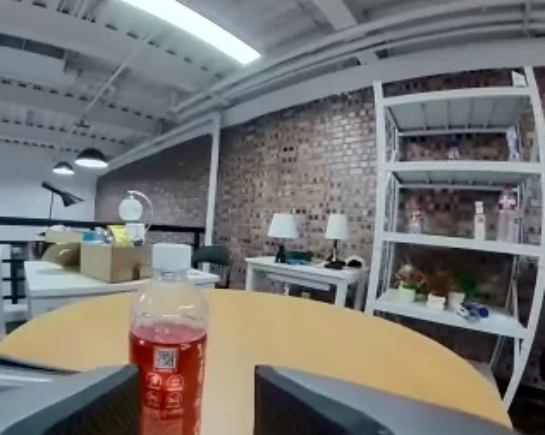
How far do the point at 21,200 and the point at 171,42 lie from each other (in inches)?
179.87

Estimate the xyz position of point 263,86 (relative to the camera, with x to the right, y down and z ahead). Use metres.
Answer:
(-0.046, -1.563, 3.012)

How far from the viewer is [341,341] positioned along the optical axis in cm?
60.7

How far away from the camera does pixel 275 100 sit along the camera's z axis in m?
2.94

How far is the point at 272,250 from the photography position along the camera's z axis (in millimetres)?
2803

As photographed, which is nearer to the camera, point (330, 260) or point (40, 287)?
point (40, 287)

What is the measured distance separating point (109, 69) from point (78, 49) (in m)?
0.87

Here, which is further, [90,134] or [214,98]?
[90,134]

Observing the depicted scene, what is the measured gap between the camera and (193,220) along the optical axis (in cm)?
360.3

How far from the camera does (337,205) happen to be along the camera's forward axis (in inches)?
97.19

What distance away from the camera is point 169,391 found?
148mm

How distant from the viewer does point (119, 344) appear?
41.0 cm

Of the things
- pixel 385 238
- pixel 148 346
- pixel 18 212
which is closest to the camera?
pixel 148 346

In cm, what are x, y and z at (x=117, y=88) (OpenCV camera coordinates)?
(-191.8, -177.3, 282.9)

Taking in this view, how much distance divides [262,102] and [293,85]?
0.43 m

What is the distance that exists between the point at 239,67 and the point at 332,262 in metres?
2.58

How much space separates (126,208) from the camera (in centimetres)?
125.7

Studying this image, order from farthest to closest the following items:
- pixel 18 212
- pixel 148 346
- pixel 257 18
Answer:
pixel 18 212
pixel 257 18
pixel 148 346

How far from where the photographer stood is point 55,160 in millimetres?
4317

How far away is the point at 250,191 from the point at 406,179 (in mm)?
1658

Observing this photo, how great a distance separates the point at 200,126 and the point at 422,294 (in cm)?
341.4

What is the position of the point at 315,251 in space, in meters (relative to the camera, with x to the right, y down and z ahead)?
(0.417, 0.324, 2.537)

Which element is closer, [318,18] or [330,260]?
[330,260]
